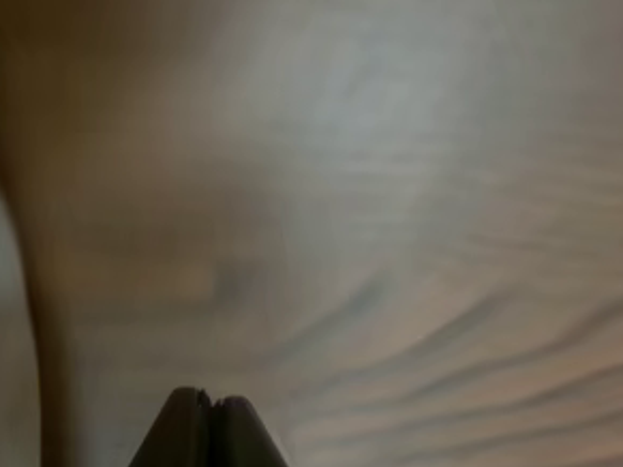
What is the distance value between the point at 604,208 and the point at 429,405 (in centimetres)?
6.5

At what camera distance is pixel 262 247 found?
167mm

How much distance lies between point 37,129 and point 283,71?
2.28 inches

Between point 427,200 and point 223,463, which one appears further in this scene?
point 427,200

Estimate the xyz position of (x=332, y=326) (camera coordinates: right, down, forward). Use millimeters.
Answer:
(5, 22, 175)

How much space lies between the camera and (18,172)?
15.2cm

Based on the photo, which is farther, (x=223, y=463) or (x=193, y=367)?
(x=193, y=367)

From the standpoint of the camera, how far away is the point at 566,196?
17.7 cm

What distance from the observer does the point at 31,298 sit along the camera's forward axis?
0.160m

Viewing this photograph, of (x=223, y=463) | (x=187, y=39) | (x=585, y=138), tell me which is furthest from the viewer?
(x=585, y=138)

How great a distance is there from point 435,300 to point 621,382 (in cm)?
5.4

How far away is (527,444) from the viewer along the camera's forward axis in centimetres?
19.2

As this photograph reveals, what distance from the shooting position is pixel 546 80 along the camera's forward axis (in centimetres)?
16.9

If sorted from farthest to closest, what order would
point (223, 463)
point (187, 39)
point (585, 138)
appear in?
point (585, 138) → point (187, 39) → point (223, 463)

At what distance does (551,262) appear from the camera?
181mm

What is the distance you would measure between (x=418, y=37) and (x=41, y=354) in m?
0.117

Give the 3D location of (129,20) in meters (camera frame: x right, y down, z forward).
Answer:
(-0.041, -0.048, 0.149)

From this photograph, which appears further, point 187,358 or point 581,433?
point 581,433

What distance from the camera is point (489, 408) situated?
0.187 metres

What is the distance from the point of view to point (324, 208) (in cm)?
16.7

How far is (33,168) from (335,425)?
98 mm

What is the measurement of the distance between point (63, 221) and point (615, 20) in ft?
0.450

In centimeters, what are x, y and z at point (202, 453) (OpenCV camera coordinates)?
(-1.2, 2.4, 7.7)
